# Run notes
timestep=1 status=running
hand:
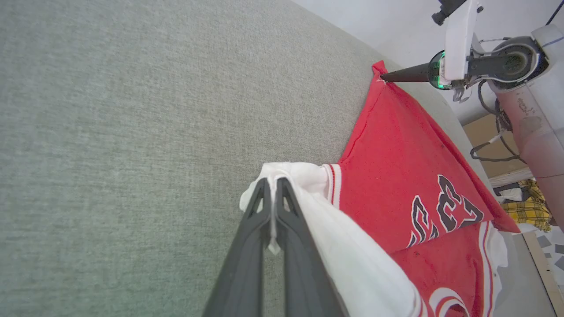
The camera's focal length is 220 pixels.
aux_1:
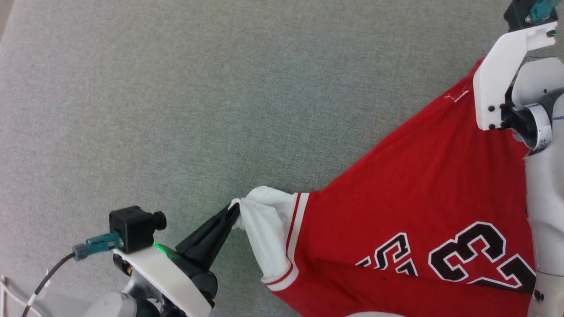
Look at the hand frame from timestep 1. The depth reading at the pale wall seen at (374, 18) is 51.1cm.
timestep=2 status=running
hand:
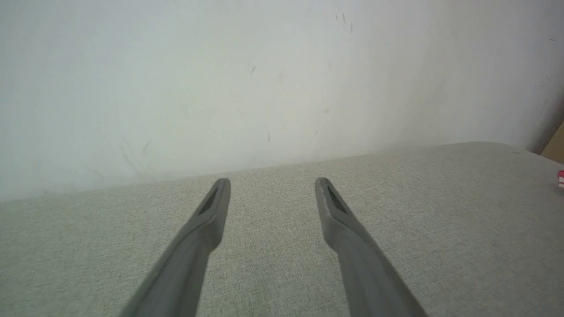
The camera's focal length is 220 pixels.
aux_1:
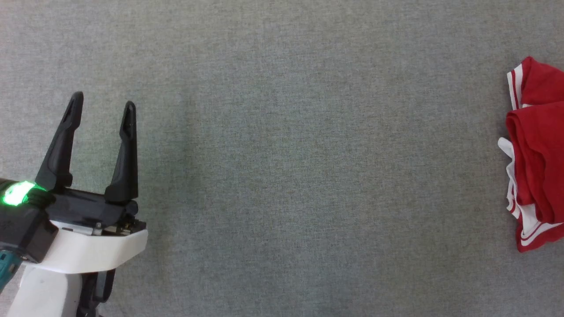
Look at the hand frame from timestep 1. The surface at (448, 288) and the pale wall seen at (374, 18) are 55.2cm apart.
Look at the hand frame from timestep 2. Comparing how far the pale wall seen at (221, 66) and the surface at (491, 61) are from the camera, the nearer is the pale wall seen at (221, 66).
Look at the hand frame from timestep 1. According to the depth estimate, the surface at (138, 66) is 13.4cm from the camera.
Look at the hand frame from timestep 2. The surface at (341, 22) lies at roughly 37.8cm from the camera.
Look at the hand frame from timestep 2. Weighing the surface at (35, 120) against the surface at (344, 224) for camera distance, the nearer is the surface at (344, 224).
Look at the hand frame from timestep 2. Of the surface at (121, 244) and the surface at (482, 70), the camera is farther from the surface at (482, 70).
